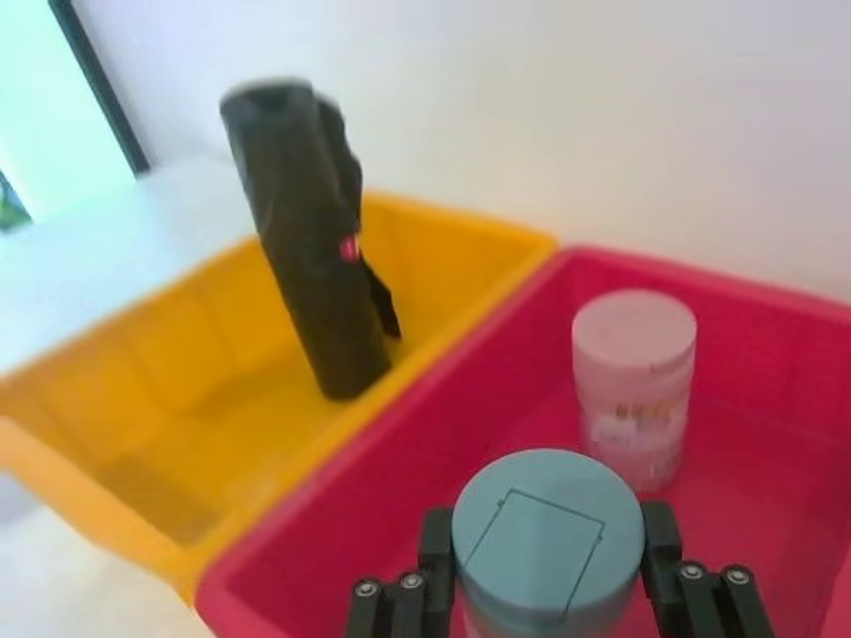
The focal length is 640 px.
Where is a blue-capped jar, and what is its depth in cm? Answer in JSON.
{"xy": [539, 552], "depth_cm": 15.3}
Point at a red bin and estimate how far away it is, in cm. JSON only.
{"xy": [812, 487], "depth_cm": 28.8}
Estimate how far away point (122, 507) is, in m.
0.231
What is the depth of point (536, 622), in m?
0.146
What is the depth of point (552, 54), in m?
0.362
